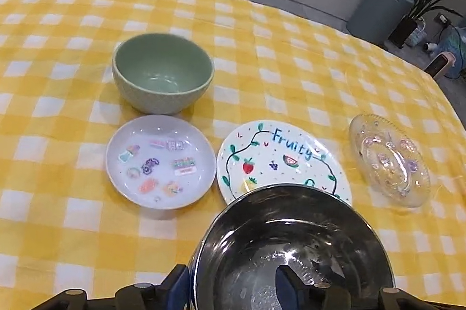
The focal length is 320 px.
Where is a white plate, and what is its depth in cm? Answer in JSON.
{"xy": [161, 163], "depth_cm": 27.1}
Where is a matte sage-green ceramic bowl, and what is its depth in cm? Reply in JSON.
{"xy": [163, 73], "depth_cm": 30.4}
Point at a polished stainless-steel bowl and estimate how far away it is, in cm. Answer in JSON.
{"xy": [299, 227], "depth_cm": 18.5}
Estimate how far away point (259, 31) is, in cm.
44.2
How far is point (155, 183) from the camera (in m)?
0.261
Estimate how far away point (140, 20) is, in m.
0.368
